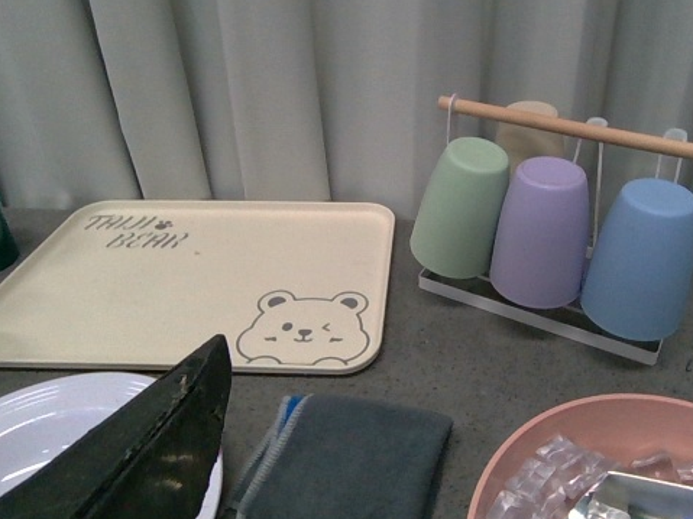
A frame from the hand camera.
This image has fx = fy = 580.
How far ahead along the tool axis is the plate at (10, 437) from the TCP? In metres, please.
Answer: 0.194 metres
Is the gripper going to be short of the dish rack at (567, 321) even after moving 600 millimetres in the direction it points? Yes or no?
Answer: no
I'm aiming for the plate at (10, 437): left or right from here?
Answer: left
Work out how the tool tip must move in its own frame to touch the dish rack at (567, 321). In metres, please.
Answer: right 0.129 metres, down 0.256 metres, forward 0.313 metres
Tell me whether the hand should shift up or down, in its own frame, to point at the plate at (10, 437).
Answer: down
